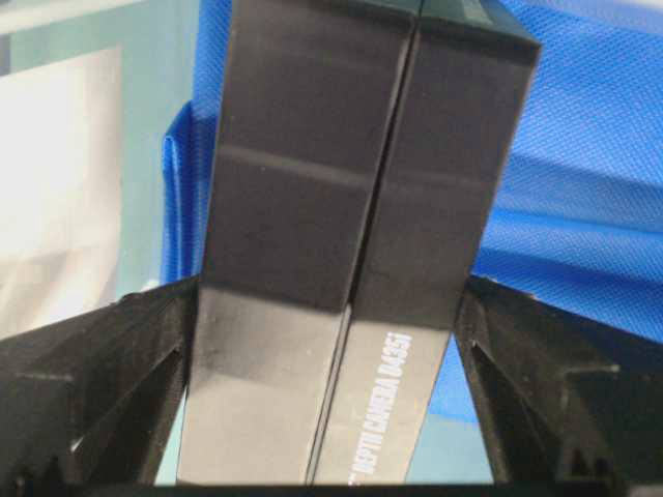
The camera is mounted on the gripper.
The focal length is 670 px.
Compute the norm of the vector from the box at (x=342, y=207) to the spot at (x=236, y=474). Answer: 6.9 cm
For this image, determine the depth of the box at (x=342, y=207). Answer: 12.1 cm
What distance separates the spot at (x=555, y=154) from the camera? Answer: 20.1 cm
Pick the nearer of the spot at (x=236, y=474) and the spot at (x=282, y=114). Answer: the spot at (x=282, y=114)
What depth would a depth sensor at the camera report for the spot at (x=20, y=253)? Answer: 13.8 cm
